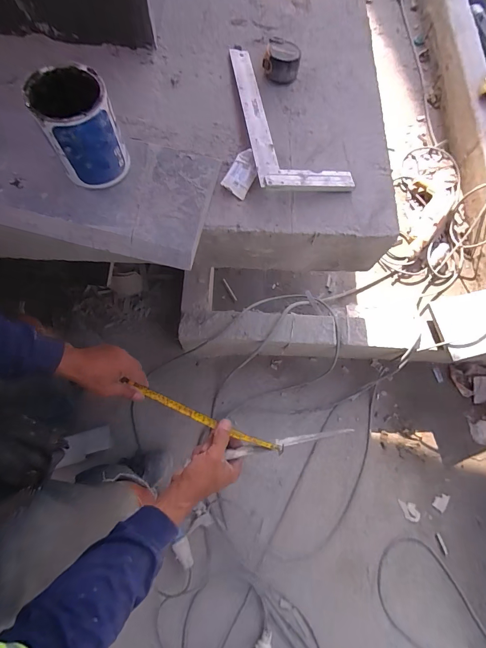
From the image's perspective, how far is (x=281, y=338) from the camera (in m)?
1.041

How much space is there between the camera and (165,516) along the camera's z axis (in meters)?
0.470

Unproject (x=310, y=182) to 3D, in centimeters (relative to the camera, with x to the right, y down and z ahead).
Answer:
(11.3, -23.6, 54.4)

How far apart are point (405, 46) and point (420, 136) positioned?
66.2 centimetres

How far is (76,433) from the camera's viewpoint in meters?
1.063

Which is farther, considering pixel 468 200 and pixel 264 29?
pixel 468 200

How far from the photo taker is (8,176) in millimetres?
518

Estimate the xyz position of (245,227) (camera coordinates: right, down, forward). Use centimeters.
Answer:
(0.4, -15.8, 53.6)

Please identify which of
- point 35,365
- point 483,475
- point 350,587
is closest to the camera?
point 35,365

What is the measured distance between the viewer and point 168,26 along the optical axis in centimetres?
66.5

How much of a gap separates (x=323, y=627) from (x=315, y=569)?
14.8 centimetres

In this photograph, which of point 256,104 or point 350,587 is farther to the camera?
point 350,587

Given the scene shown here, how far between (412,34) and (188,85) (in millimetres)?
2029

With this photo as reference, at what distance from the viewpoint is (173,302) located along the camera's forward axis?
1.233 meters

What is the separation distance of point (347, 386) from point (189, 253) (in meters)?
0.894

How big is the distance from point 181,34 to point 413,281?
113.3cm

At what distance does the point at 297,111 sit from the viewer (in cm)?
61.8

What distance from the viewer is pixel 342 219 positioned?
1.813 ft

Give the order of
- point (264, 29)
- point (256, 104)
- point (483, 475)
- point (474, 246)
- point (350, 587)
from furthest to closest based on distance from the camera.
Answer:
1. point (474, 246)
2. point (483, 475)
3. point (350, 587)
4. point (264, 29)
5. point (256, 104)

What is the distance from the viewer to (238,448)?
541mm

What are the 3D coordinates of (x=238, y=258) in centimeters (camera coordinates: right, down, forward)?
(-0.8, -12.3, 61.4)

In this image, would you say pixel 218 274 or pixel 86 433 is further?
pixel 218 274

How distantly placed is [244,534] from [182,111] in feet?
3.763
